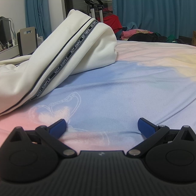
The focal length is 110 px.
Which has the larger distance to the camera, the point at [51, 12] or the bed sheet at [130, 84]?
the point at [51, 12]

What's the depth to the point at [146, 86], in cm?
19.0 centimeters

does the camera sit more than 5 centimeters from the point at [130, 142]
yep

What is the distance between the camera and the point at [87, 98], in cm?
18.4 centimeters

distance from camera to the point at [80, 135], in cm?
13.3 centimeters

